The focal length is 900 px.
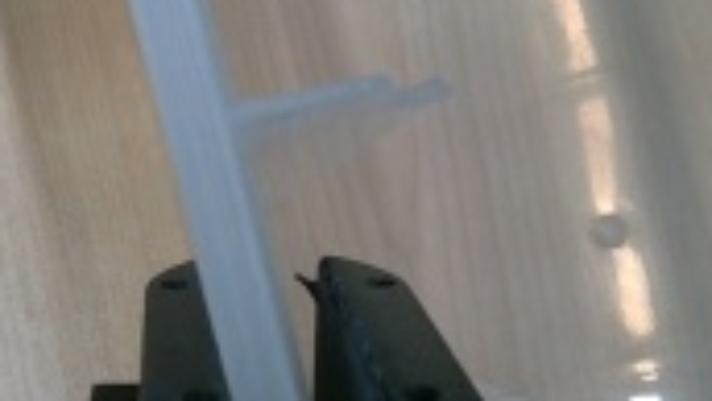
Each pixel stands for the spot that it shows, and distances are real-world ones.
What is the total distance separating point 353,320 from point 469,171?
83 mm

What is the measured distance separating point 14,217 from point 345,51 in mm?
66

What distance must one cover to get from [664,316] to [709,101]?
40 mm

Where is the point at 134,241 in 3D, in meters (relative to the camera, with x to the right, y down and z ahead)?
(-0.040, 0.007, 0.156)

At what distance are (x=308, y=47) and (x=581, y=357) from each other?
74 millimetres

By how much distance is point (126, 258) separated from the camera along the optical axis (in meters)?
0.16

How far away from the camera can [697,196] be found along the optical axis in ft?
0.58

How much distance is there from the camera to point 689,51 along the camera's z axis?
0.18 m

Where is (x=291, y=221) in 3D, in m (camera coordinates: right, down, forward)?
(-0.012, 0.004, 0.161)

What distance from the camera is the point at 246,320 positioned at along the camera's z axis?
0.06 meters

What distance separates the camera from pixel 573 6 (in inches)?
6.86

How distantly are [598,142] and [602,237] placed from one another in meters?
0.02

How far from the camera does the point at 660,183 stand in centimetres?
17.5

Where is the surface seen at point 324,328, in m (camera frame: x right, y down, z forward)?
(-0.004, 0.014, 0.096)

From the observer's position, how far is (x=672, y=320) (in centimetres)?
17.3

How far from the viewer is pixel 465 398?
7.7 centimetres

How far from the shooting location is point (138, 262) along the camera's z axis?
0.513 feet

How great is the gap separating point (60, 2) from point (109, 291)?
0.05 meters
